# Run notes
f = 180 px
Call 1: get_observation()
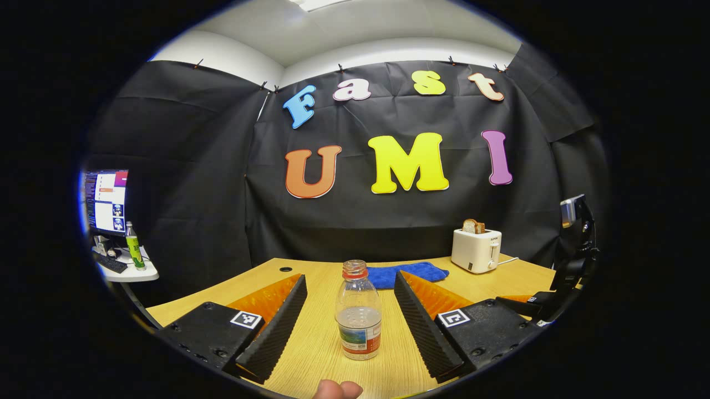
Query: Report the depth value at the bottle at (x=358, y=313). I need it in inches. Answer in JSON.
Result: {"answer_in": 6.4}
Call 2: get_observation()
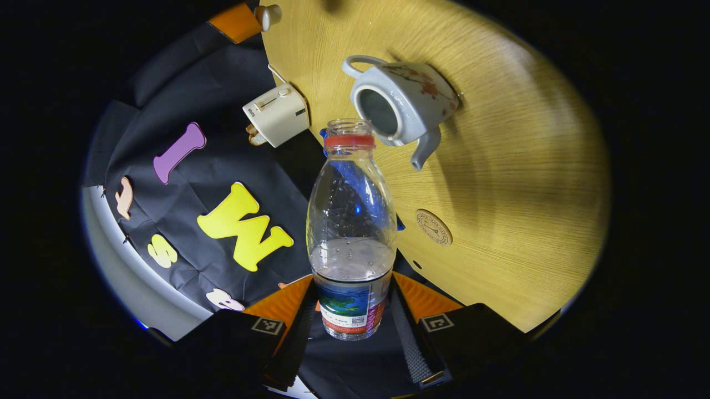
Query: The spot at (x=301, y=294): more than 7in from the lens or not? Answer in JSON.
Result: {"answer": false}
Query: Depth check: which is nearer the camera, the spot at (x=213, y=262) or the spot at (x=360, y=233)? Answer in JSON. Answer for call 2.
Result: {"answer": "spot at (x=360, y=233)"}
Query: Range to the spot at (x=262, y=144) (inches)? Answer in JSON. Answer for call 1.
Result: {"answer_in": 33.7}
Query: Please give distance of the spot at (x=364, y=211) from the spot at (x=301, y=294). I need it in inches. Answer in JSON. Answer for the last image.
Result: {"answer_in": 3.2}
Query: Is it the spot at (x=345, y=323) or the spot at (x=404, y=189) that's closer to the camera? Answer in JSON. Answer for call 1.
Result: {"answer": "spot at (x=345, y=323)"}
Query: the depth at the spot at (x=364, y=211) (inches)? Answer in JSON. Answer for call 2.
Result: {"answer_in": 3.9}
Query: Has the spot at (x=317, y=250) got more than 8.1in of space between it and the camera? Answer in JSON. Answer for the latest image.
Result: {"answer": false}
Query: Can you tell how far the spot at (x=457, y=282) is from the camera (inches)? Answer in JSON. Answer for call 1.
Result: {"answer_in": 16.7}
